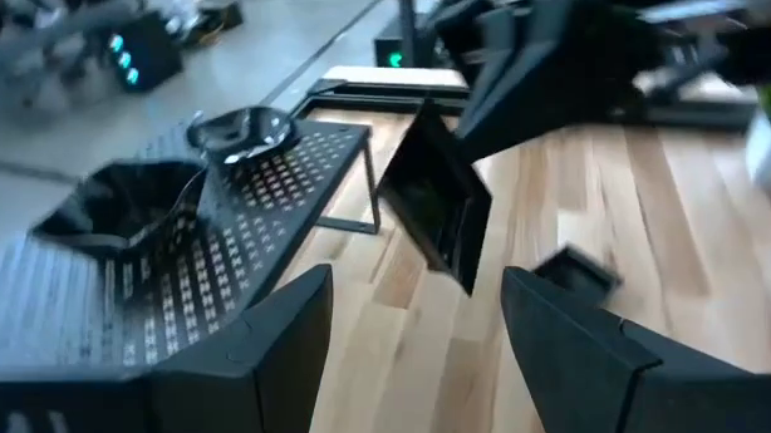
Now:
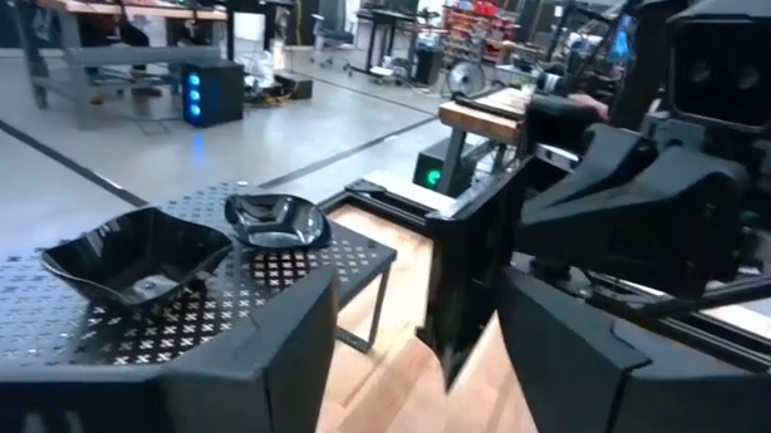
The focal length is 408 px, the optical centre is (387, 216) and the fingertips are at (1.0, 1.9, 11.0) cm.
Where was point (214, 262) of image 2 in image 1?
[192, 191]
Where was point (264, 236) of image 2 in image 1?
[237, 154]
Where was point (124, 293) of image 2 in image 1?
[123, 243]
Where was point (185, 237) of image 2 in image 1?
[156, 179]
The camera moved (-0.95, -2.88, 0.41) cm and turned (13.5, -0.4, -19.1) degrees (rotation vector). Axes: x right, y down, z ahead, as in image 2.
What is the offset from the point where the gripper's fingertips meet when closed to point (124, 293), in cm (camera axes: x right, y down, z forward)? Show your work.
Same point in image 1: (123, 243)
Lens distortion: small
Without the rotation = (123, 243) rotated by (-13.5, 0.4, 19.1) degrees = (112, 250)
Parallax in y = 250 - 293 = -43 px
Pixels from centre = 250 - 216 = 34 px
Depth = (focal length × move down - pixels from centre × move ahead) / parallax = (408 × (-2.88) - 34 × 0.41) / (-43) = (-1175.04 - 13.94) / (-43) = -1188.98 / (-43) = 27.7 cm
Right of the camera ≈ -18.0 cm
Down from the camera ≈ 5.3 cm
From the fingertips = (right, down, depth) - fingertips = (-18.0, 5.3, 27.7) - (1.0, 1.9, 11.0) = (-19.0, 3.4, 16.7) cm
If I closed now, would that point be between the fingertips? no
